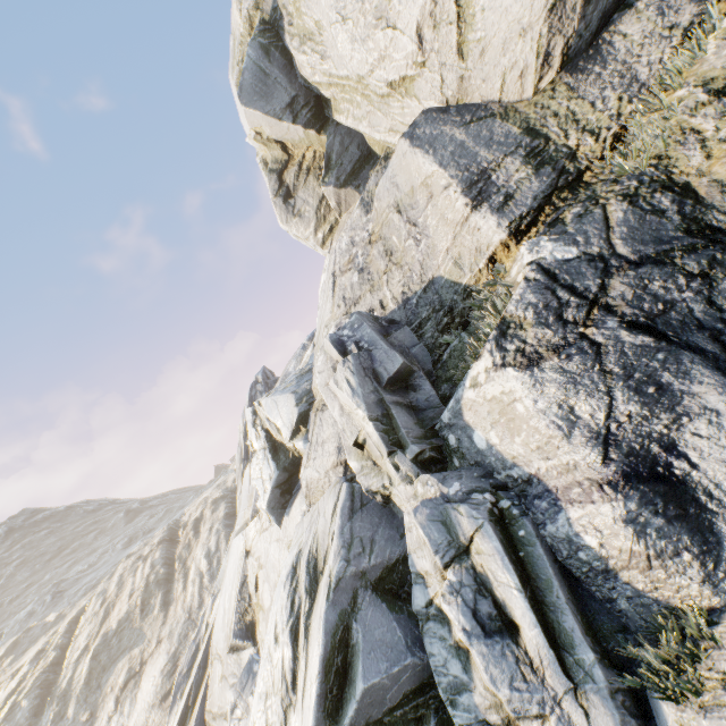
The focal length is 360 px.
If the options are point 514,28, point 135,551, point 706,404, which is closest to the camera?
point 706,404

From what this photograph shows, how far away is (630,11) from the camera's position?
6105 millimetres

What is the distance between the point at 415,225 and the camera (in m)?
8.73

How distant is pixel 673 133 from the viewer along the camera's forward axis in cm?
509

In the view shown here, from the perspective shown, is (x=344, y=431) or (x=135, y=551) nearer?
(x=344, y=431)

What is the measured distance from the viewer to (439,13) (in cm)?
756

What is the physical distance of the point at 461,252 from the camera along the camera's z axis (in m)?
7.13

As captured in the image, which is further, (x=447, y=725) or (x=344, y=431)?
(x=344, y=431)

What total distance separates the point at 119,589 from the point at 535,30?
42202 millimetres

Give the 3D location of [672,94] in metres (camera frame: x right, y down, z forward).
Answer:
(4.49, -3.89, 5.27)

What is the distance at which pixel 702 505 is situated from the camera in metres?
3.45

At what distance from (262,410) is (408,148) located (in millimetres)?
10408

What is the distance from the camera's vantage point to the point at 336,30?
31.1 ft

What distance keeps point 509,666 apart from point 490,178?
7.48 metres

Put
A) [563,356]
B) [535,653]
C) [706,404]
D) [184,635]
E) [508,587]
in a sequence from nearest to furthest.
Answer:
[706,404]
[535,653]
[508,587]
[563,356]
[184,635]

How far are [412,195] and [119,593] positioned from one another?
38.0m

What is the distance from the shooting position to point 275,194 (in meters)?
16.5

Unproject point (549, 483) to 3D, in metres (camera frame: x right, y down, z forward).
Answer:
(2.41, 1.56, 4.68)

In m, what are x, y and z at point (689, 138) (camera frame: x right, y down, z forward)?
(4.43, -3.04, 4.93)

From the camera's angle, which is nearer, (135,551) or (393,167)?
(393,167)

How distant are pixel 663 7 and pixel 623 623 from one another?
28.7 ft

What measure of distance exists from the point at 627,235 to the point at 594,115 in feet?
8.67

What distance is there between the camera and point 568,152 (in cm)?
624
